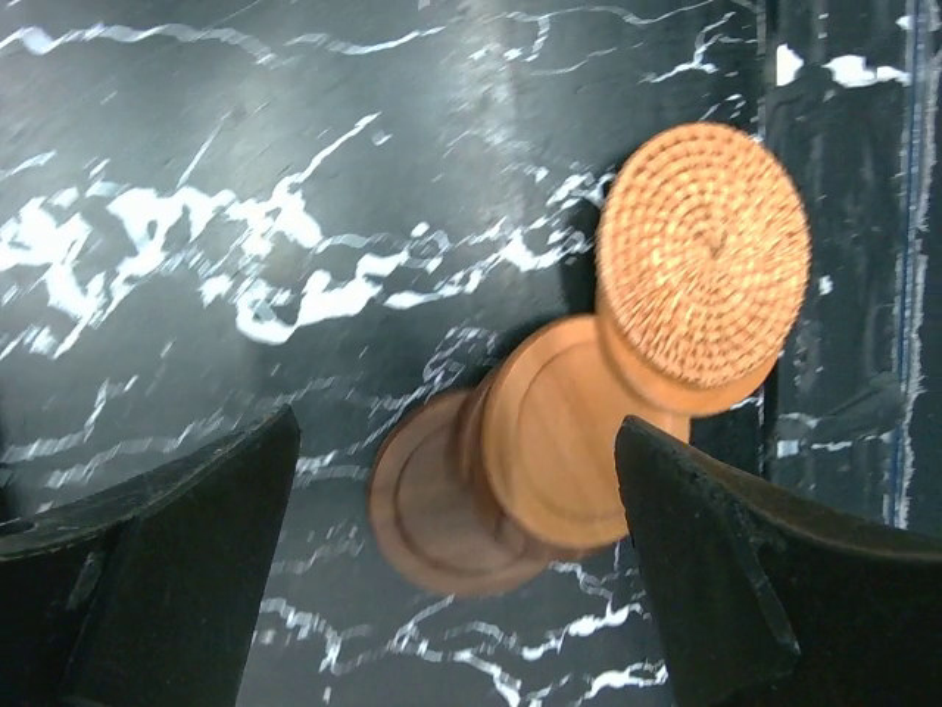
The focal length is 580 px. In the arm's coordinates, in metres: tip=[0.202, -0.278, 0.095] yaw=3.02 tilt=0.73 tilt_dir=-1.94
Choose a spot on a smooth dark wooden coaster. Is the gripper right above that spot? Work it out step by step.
Smooth dark wooden coaster: pixel (433, 536)
Spot straight below the gripper: (413, 372)
Gap right in the image ~ 0.006 m
Gap up in the image ~ -0.066 m
Image right, in the arm's axes = (cos(yaw), sin(yaw)) = (cos(3.02), sin(3.02)) = (-0.993, 0.121)
Image up, in the arm's axes = (-sin(yaw), cos(yaw)) = (-0.121, -0.993)
Move = gap right * image right + gap up * image up = 0.006 * (-0.993, 0.121) + (-0.066) * (-0.121, -0.993) = (0.002, 0.066) m
Goal = tip + move = (0.202, -0.278) + (0.002, 0.066) = (0.204, -0.212) m
Length of the move = sqrt(0.002**2 + 0.066**2) = 0.066 m
Lined up (within 0.02 m)? 0.066 >= 0.02, so no
